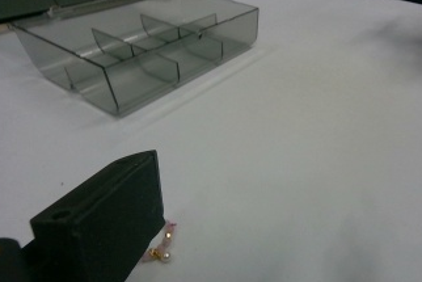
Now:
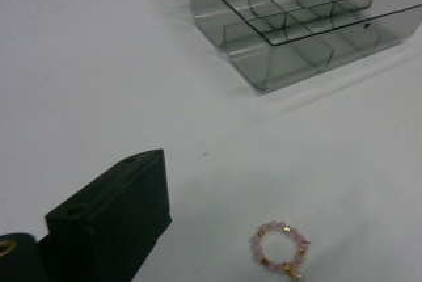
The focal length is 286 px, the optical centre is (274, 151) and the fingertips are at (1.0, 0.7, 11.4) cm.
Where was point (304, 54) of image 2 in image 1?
[156, 74]
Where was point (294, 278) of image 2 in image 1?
[162, 259]
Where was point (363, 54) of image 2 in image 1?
[216, 63]
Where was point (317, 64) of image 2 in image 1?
[172, 80]
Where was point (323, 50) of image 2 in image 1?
[170, 66]
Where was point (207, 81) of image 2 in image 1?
[61, 122]
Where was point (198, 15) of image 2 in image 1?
[42, 67]
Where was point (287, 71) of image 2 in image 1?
[142, 92]
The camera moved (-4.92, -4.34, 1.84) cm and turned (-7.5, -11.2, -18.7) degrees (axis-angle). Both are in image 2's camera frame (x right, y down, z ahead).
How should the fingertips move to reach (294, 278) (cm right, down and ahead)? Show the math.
In image 1: (162, 259)
Lens distortion: small
Without the rotation = (162, 259) rotated by (7.5, 11.2, 18.7) degrees = (204, 185)
Shift in y = 185 - 278 = -93 px
Pixels from centre = 185 - 151 = 34 px
Depth = (focal length · move down - pixels from centre · move ahead) / shift = (286 · (-4.34) - 34 · 1.84) / (-93) = (-1241.24 - 62.56) / (-93) = -1303.8 / (-93) = 14.0 cm
Right of the camera = (x - centre x) · depth / focal length = (294 - 274) · 14.0 / 286 = 1.0 cm
Down from the camera = (y - centre y) · depth / focal length = (278 - 151) · 14.0 / 286 = 6.2 cm
Offset = (right, down, depth) - fingertips = (1.0, 6.2, 14.0) - (1.0, 0.7, 11.4) = (0.0, 5.5, 2.6) cm
Between the fingers? no
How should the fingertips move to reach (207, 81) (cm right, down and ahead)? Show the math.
In image 1: (61, 122)
Lens distortion: small
Without the rotation = (61, 122) rotated by (7.5, 11.2, 18.7) degrees = (155, 36)
Shift in x = 155 - 207 = -52 px
Pixels from centre = 155 - 274 = -119 px
Depth = (focal length · move right - pixels from centre · move ahead) / shift = (286 · (-4.92) - (-119) · 1.84) / (-52) = (-1407.12 - (-218.96)) / (-52) = -1188.16 / (-52) = 22.8 cm
Right of the camera = (x - centre x) · depth / focal length = (207 - 274) · 22.8 / 286 = -5.3 cm
Down from the camera = (y - centre y) · depth / focal length = (81 - 151) · 22.8 / 286 = -5.6 cm
Offset = (right, down, depth) - fingertips = (-5.3, -5.6, 22.8) - (1.0, 0.7, 11.4) = (-6.3, -6.3, 11.4) cm
Between the fingers? no
